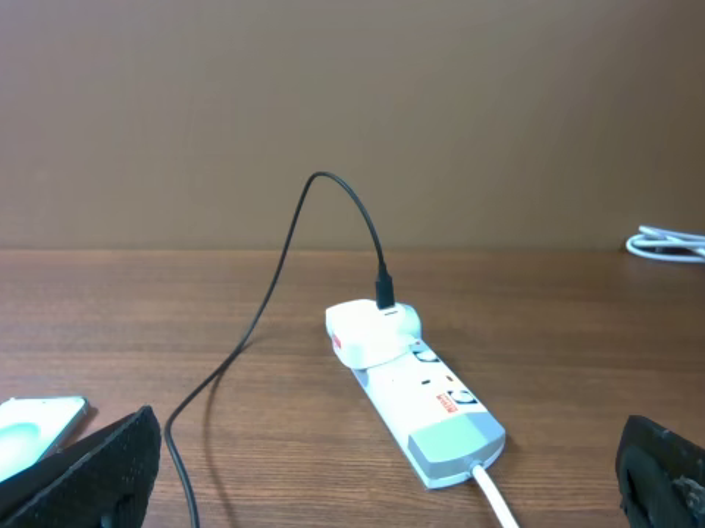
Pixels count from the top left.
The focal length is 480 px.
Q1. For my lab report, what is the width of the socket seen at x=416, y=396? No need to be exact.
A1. 7 centimeters

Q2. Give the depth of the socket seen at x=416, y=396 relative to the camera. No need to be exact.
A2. 35 centimeters from the camera.

